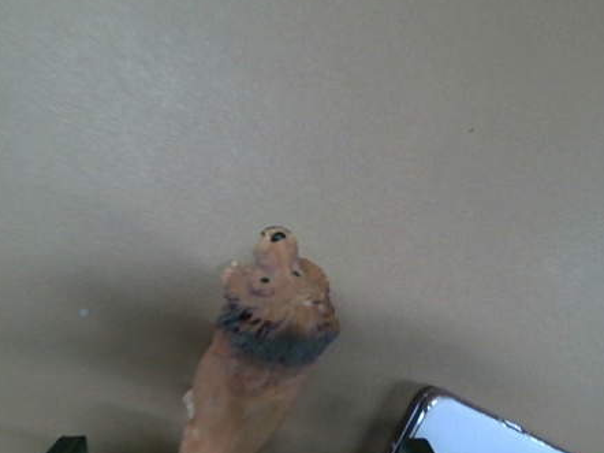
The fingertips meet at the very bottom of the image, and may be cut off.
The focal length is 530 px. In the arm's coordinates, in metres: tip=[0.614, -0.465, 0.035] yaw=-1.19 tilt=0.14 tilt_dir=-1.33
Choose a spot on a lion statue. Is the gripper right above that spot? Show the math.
Lion statue: pixel (254, 387)
Spot straight below the gripper: (245, 450)
Gap right in the picture ≈ 0.003 m
Gap up in the picture ≈ 0.023 m
Picture right, in the arm's axes = (cos(yaw), sin(yaw)) = (cos(-1.19), sin(-1.19)) = (0.372, -0.928)
Picture up, in the arm's axes = (-sin(yaw), cos(yaw)) = (0.928, 0.372)
Move = gap right × picture right + gap up × picture up = 0.003 × (0.372, -0.928) + 0.023 × (0.928, 0.372) = (0.022, 0.006) m
Goal = tip + move = (0.614, -0.465) + (0.022, 0.006) = (0.636, -0.459) m
Distance to move = √(0.022² + 0.006²) = 0.023 m
Lined up (within 0.02 m)? 0.023 ≥ 0.02, so no
